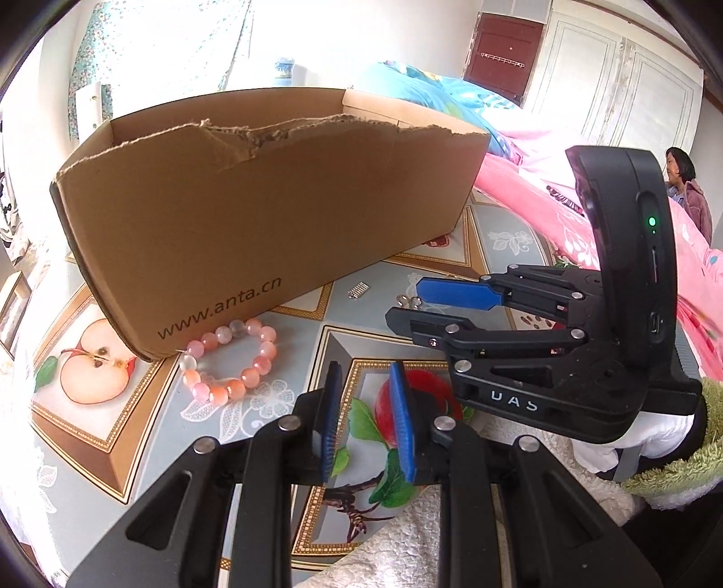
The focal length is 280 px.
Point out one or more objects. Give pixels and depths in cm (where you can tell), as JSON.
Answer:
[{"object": "torn cardboard box", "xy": [271, 208], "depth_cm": 11.9}, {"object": "person", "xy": [687, 186]}, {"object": "pink blanket", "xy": [542, 213], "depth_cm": 34.0}, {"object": "pink bead bracelet", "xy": [231, 362]}, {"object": "fruit-patterned cloth", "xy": [136, 434]}]

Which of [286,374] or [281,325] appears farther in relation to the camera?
[281,325]

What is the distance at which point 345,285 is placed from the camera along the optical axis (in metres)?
0.197

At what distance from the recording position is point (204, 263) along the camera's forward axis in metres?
0.113

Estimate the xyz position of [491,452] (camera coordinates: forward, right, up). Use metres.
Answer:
(0.068, 0.039, -0.044)

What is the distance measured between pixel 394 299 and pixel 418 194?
0.262 feet

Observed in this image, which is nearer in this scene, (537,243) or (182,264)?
(182,264)

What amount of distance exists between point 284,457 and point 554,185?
67.3cm

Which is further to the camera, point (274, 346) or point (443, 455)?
point (274, 346)

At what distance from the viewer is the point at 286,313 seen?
0.170 metres

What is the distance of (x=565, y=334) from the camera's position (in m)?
0.101

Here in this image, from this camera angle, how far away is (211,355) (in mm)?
139

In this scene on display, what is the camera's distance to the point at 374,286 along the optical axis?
7.94 inches

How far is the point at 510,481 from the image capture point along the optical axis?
0.059 meters

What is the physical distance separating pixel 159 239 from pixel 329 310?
11.3 cm

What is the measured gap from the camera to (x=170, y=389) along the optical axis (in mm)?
119

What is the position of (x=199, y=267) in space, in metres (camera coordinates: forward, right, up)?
(0.112, -0.075, 0.017)

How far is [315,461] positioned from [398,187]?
16.2 cm
